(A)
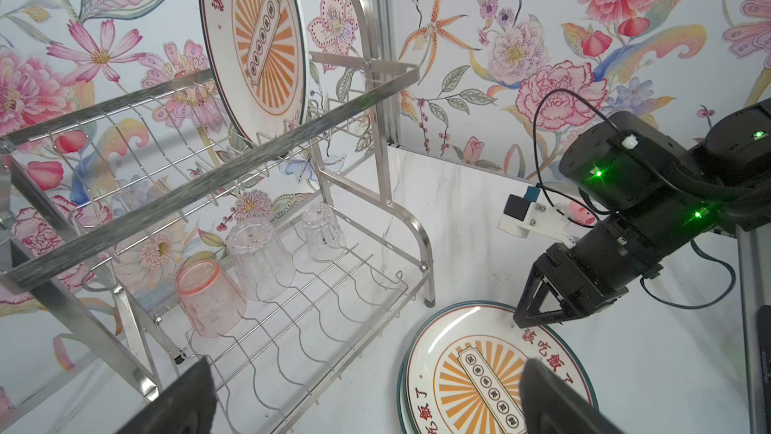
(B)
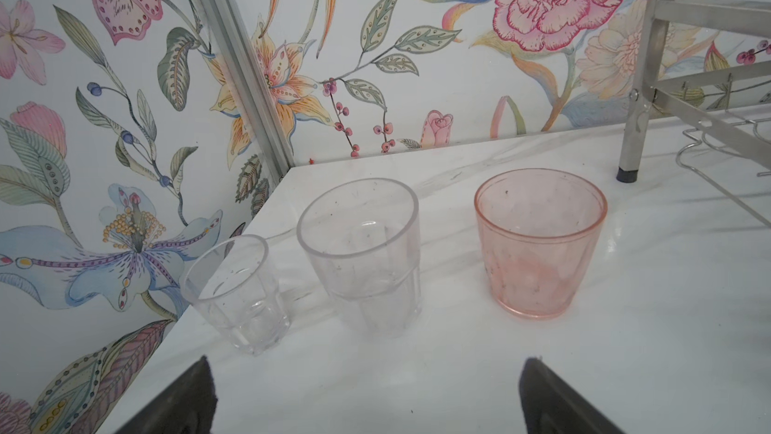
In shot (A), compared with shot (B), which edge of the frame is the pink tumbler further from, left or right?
right
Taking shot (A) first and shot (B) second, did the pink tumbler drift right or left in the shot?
right
